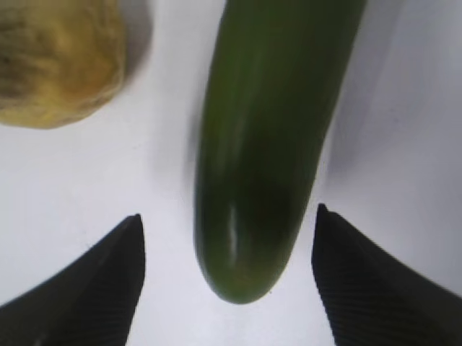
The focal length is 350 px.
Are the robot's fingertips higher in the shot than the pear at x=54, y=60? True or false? false
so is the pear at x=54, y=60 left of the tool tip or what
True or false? true
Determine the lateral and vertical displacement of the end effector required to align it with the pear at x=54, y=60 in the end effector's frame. left: 5.4 cm / up: 5.5 cm
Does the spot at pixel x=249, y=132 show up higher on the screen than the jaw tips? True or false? true
